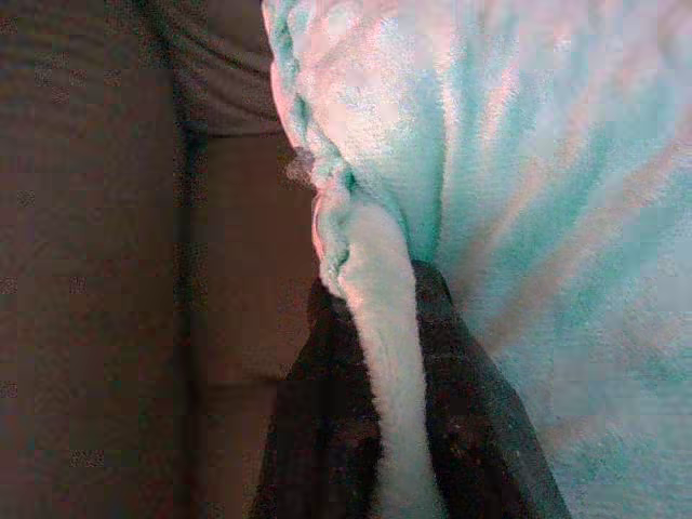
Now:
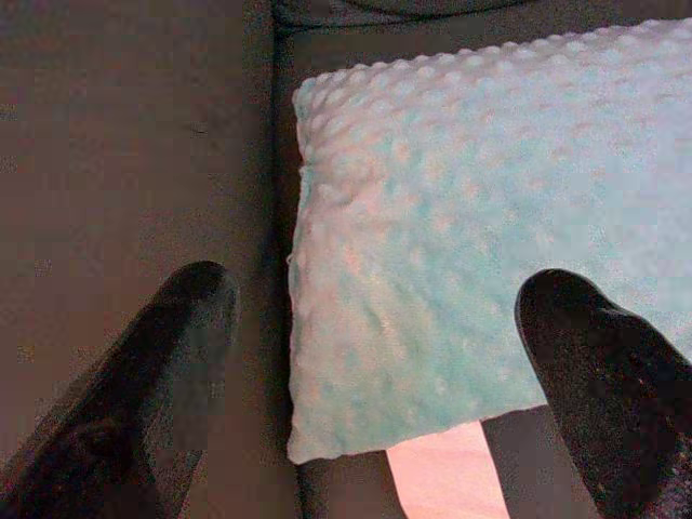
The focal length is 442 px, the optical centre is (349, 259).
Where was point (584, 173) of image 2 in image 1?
hidden
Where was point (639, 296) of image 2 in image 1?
hidden
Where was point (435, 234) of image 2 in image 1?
hidden
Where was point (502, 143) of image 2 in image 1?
hidden
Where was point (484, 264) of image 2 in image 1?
hidden
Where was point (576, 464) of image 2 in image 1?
on the gripper
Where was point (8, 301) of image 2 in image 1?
out of view
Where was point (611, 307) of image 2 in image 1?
on the gripper
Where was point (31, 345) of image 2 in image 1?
out of view
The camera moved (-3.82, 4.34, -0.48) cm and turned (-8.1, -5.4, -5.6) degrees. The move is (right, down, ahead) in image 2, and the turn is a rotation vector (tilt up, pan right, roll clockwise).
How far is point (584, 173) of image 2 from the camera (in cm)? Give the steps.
Same point in image 1: hidden, so can't triangulate
Depth ≈ 21.2 cm
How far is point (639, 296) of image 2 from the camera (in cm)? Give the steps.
Same point in image 1: hidden, so can't triangulate
Depth ≈ 19.5 cm
